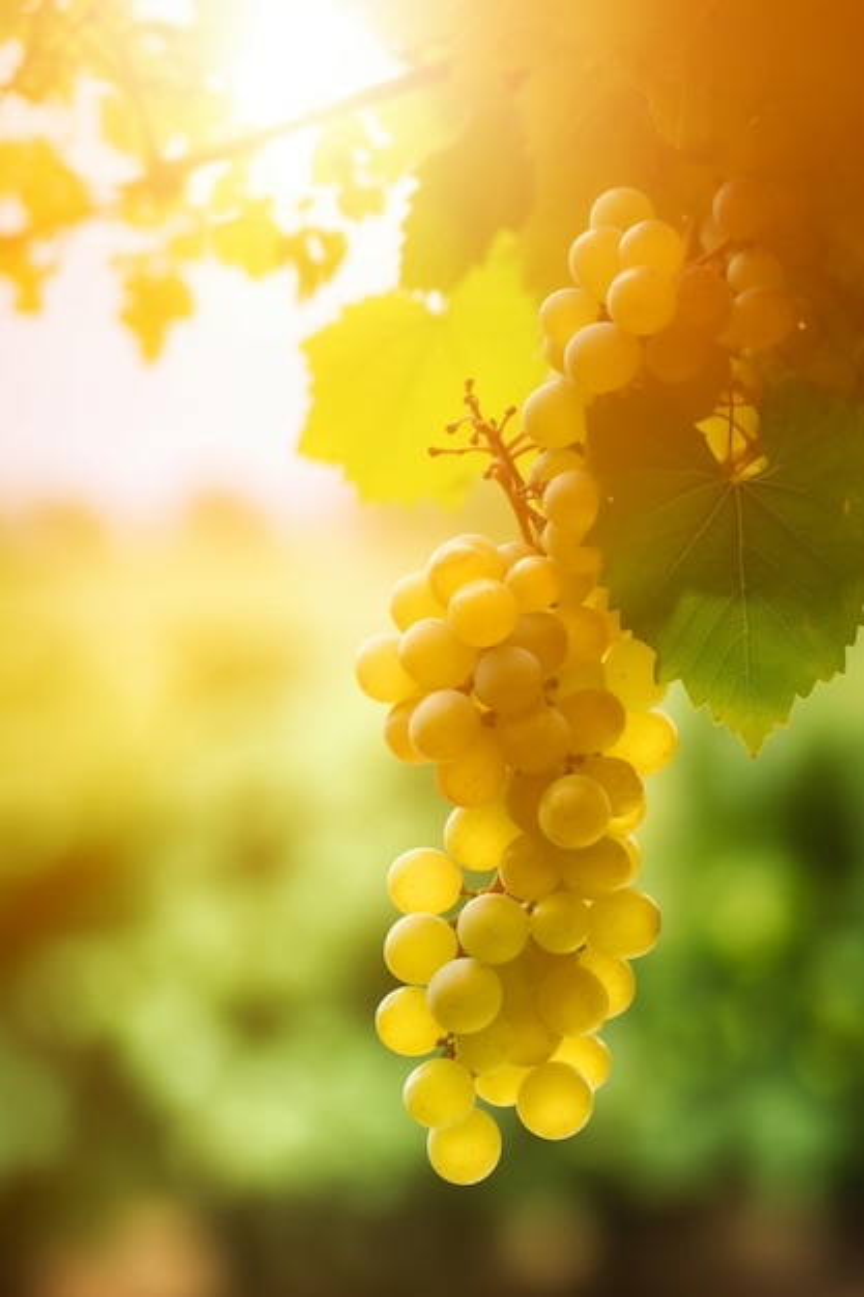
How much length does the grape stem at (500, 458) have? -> approx. 4 cm
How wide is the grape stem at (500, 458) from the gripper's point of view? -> approx. 2 cm
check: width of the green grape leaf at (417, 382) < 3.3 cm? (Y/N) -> N
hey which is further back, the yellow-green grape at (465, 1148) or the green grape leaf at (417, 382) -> the green grape leaf
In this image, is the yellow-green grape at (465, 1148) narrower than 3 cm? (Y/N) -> Y
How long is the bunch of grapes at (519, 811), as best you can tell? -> approx. 17 cm
